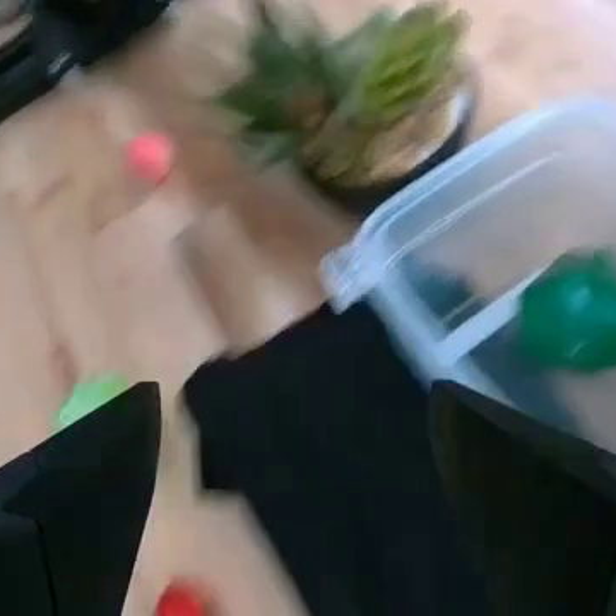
**If the plain green ball were pushed directly away from the centre of the photo, which way would it move in the image, right or left? Return JSON.**
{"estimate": "right"}

**To retreat from the plain green ball, should a gripper at the image's centre head left or right in the picture? Return JSON.**
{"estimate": "left"}

